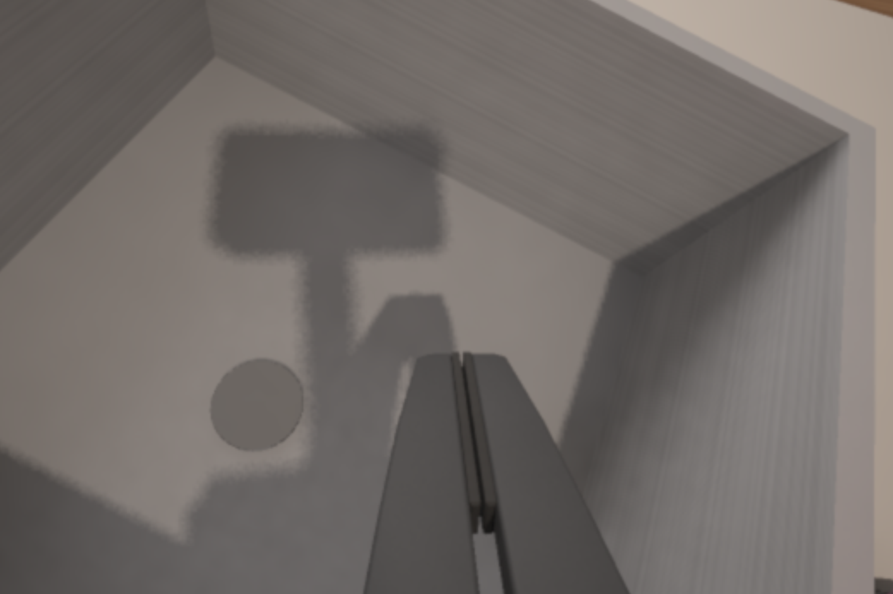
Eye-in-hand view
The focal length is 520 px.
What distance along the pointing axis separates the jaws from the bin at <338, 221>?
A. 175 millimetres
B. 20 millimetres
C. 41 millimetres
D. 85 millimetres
D. 85 millimetres
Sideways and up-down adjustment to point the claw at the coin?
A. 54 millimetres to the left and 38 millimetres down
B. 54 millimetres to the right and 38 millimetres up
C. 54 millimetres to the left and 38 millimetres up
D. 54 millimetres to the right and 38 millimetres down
A. 54 millimetres to the left and 38 millimetres down
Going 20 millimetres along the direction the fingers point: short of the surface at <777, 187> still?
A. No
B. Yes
B. Yes
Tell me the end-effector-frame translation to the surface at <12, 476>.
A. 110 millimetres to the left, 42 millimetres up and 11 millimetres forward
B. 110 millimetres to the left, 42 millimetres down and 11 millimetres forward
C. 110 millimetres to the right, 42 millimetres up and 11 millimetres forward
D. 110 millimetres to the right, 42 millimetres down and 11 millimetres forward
B. 110 millimetres to the left, 42 millimetres down and 11 millimetres forward
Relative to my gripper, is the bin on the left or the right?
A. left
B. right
A. left
